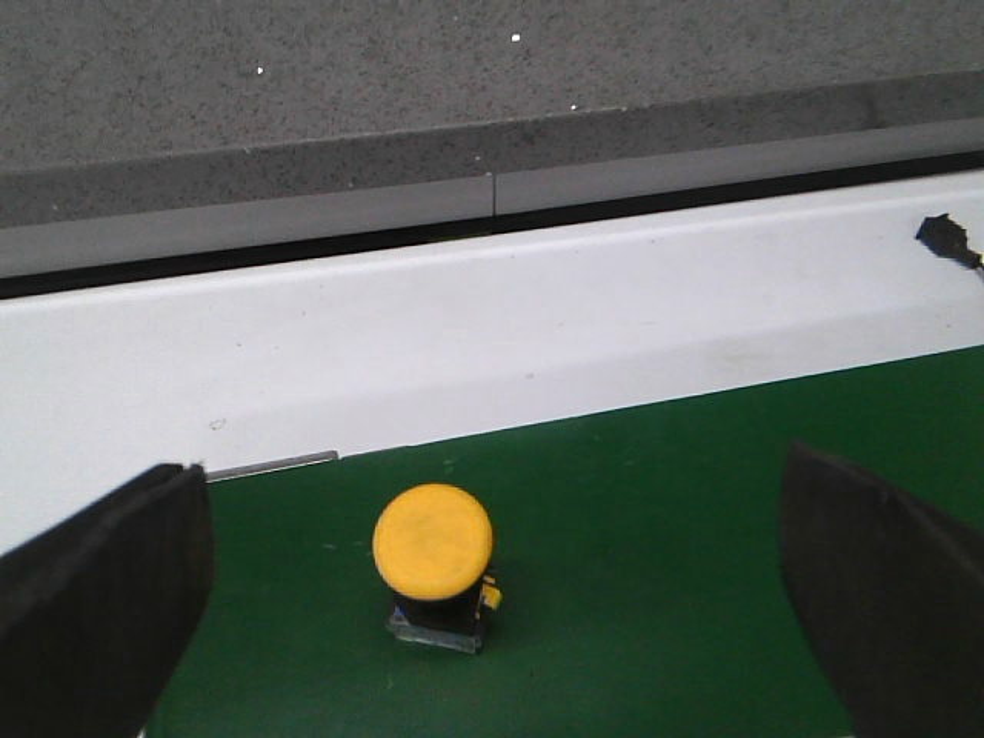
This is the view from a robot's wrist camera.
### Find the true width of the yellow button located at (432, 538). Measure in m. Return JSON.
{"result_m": 0.04}

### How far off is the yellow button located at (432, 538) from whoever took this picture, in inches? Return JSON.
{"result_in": 9}

